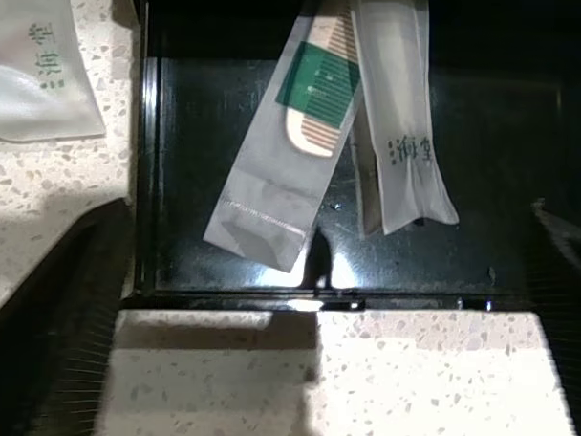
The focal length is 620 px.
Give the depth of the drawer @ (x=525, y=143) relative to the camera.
Approx. 274mm.
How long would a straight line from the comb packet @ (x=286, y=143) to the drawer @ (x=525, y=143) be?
Approx. 104mm.
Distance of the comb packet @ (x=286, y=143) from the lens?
Approx. 257mm.
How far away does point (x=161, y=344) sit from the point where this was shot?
Approx. 260mm.
